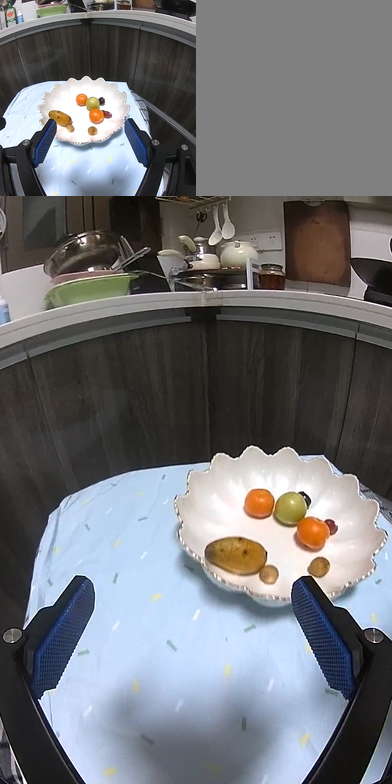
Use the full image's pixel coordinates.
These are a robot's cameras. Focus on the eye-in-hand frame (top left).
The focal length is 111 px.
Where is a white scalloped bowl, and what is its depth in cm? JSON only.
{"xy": [60, 92], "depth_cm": 41.7}
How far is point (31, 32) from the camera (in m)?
0.46
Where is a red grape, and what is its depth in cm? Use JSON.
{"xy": [108, 114], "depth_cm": 34.5}
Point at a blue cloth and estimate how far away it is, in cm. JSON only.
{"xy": [79, 164], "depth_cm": 24.3}
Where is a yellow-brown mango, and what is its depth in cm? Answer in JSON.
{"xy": [60, 118], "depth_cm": 31.1}
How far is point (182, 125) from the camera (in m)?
0.33
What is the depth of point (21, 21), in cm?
70.4
